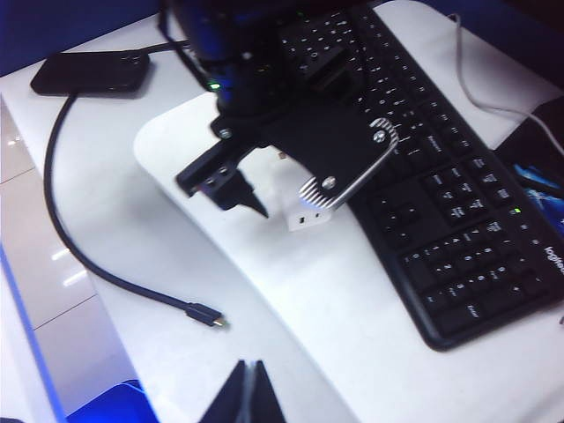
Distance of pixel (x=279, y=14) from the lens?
Around 22.0 cm
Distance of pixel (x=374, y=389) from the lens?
Around 32.3 cm
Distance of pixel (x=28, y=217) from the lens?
Around 151.0 cm
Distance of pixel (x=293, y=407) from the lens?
Around 33.2 cm
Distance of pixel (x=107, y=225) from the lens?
Around 45.1 cm
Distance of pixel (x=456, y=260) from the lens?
Around 35.1 cm
